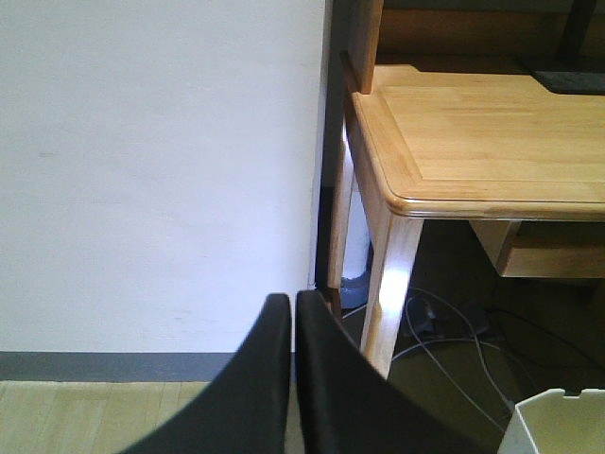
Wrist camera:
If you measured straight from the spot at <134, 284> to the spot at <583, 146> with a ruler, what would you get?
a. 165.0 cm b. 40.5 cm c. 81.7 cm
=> c
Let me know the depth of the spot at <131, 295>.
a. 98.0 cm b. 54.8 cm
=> a
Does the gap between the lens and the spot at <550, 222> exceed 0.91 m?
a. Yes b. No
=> b
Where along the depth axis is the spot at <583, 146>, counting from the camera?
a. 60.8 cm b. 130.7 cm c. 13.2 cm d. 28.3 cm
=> a
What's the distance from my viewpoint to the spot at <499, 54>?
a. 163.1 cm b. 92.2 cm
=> b
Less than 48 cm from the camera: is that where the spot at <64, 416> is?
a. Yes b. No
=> b
